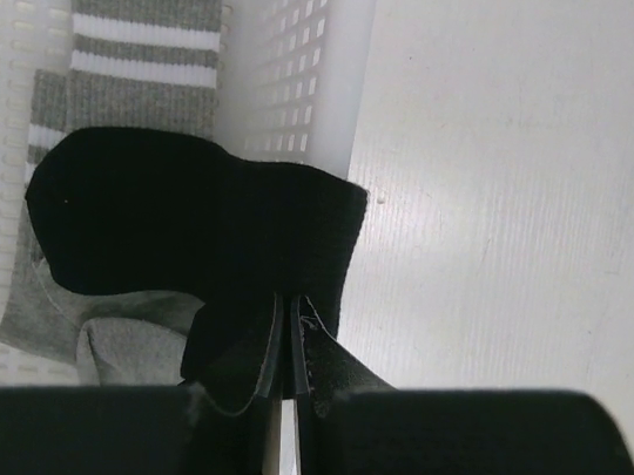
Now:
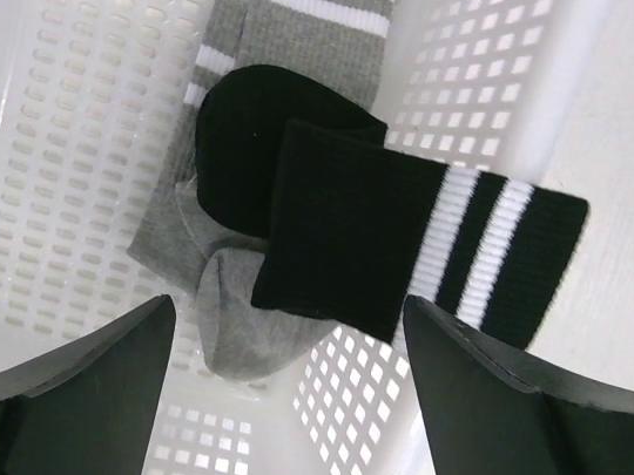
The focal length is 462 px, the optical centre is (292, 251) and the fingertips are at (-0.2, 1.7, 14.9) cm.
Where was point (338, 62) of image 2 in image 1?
[167, 120]
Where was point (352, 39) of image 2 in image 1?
[179, 95]
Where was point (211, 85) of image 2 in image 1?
[40, 162]
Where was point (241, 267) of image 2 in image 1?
[110, 336]
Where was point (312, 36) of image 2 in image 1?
[137, 100]
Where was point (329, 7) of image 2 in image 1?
[151, 68]
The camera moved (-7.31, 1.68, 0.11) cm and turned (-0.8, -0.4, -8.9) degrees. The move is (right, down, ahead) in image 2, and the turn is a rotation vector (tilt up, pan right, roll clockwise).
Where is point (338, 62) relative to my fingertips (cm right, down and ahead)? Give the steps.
Same point in image 1: (167, 120)
Lens distortion: small
Without the rotation = (167, 120) rotated by (0.8, 0.4, 8.9) degrees = (192, 96)
Disparity in x = 192 − 338 = -146 px
Pixels from centre = 192 − 292 = -100 px
Depth = (focal length × move right − pixels from centre × move ahead) / disparity = (462 × (-7.31) − (-100) × 0.11) / (-146) = (-3377.22 − (-11)) / (-146) = -3366.22 / (-146) = 23.1 cm
Right of the camera = (x − centre x) × depth / focal length = (338 − 292) × 23.1 / 462 = 2.3 cm
Down from the camera = (y − centre y) × depth / focal length = (62 − 251) × 23.1 / 462 = -9.5 cm
Offset = (right, down, depth) − fingertips = (2.3, -9.5, 23.1) − (-0.2, 1.7, 14.9) = (2.5, -11.2, 8.2) cm
Would the fingertips close on that exact spot? no
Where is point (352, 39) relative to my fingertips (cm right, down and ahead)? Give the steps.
Same point in image 1: (179, 95)
Lens distortion: small
Without the rotation = (179, 95) rotated by (0.8, 0.4, 8.9) degrees = (208, 73)
Disparity in x = 208 − 352 = -144 px
Pixels from centre = 208 − 292 = -84 px
Depth = (focal length × move right − pixels from centre × move ahead) / disparity = (462 × (-7.31) − (-84) × 0.11) / (-144) = (-3377.22 − (-9.24)) / (-144) = -3367.98 / (-144) = 23.4 cm
Right of the camera = (x − centre x) × depth / focal length = (352 − 292) × 23.4 / 462 = 3.0 cm
Down from the camera = (y − centre y) × depth / focal length = (39 − 251) × 23.4 / 462 = -10.7 cm
Offset = (right, down, depth) − fingertips = (3.0, -10.7, 23.4) − (-0.2, 1.7, 14.9) = (3.2, -12.4, 8.5) cm
Would the fingertips close on that exact spot? no
